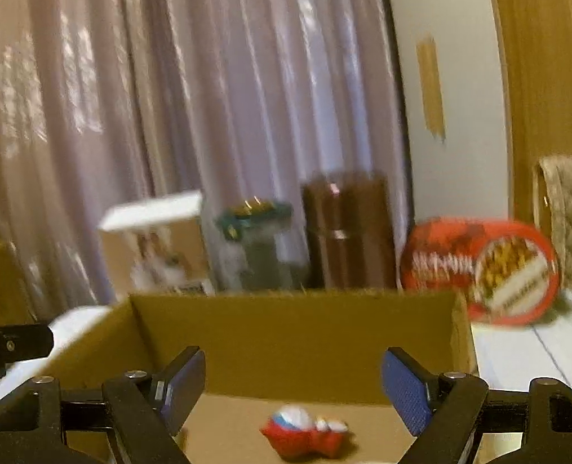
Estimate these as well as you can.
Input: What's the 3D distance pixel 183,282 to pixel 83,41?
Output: The distance is about 127 cm.
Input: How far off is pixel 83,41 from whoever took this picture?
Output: About 132 cm.
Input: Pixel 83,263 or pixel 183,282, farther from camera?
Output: Pixel 83,263 is more distant.
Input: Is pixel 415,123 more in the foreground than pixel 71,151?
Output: yes
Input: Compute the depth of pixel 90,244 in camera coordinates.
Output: 157 cm, roughly.
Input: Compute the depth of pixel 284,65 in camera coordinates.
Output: 130 cm or so.
